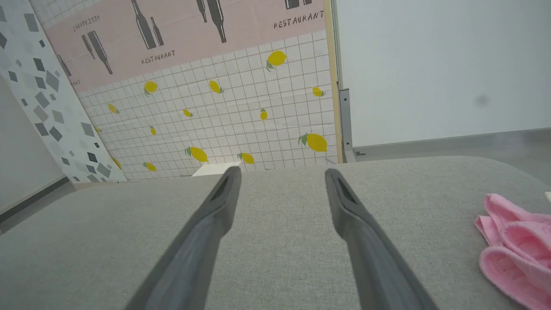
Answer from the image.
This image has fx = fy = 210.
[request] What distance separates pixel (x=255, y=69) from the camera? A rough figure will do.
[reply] Somewhere near 75 centimeters.
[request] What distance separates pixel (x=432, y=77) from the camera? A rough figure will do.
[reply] Somewhere near 78 centimeters.
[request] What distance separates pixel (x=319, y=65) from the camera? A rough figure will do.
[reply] Somewhere near 70 centimeters.
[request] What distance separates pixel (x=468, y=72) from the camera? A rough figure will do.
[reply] Somewhere near 75 centimeters.
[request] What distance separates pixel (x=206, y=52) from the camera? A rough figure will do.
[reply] Somewhere near 76 centimeters.
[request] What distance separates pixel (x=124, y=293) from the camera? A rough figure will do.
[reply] Somewhere near 23 centimeters.
